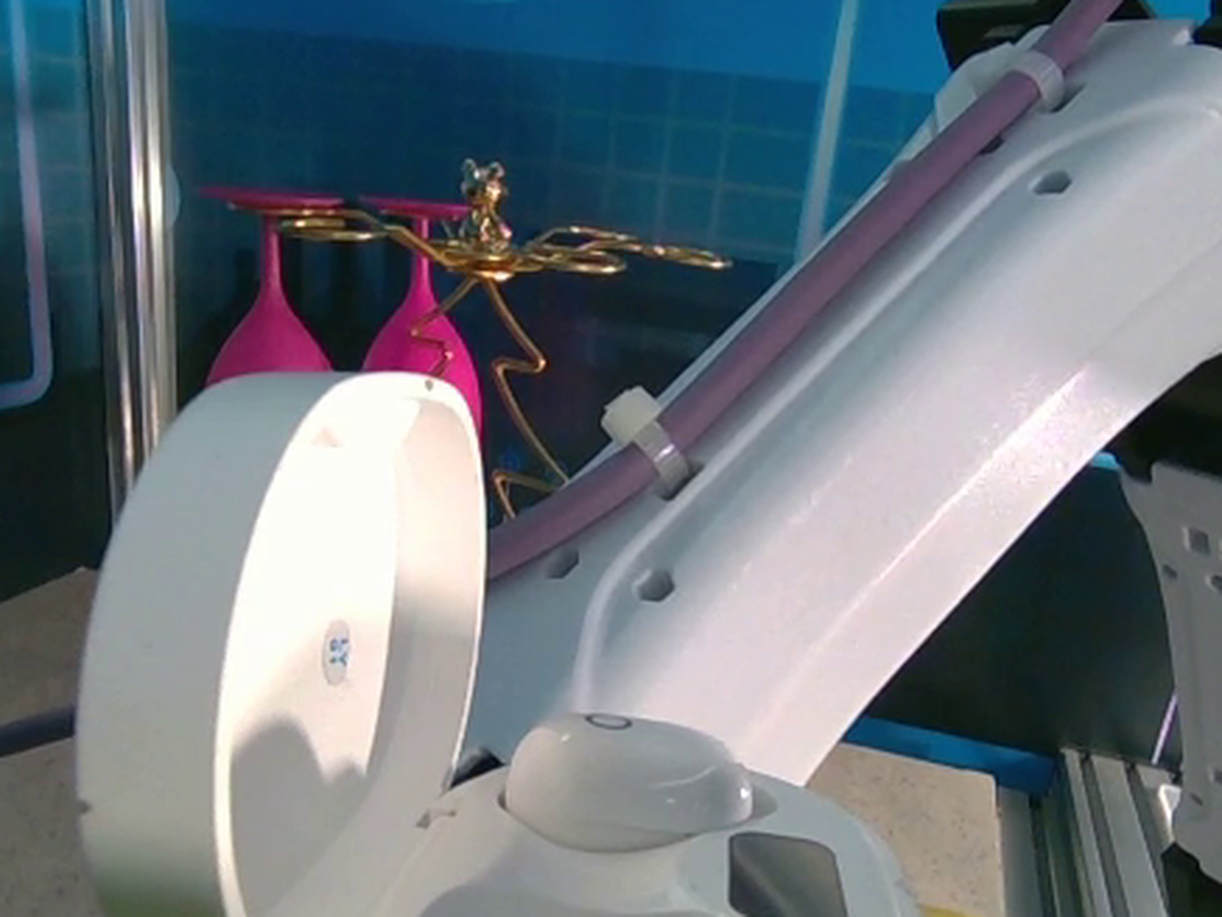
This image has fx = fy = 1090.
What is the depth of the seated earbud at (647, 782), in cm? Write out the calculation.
True span ≈ 1.9 cm
Opposite edges: (507, 782), (748, 782)
Span in the image = 748 − 507 = 241 px
Distance from the camera = focal length × true span / span in the image = 1090 × 1.9 / 241 = 8.6 cm
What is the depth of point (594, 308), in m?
0.753
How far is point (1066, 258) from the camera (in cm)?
16.9
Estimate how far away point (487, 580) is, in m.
0.176
